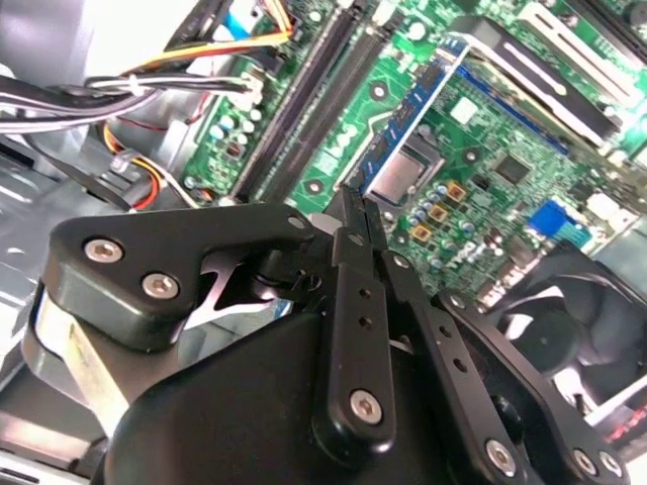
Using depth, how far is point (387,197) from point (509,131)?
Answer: 3.4 inches
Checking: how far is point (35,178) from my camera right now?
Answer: 10.7 inches
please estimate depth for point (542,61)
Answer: 6.8 inches
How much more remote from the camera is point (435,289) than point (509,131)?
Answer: 2.3 inches
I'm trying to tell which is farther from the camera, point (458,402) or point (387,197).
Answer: Point (387,197)
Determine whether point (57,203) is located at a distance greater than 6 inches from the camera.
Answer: Yes
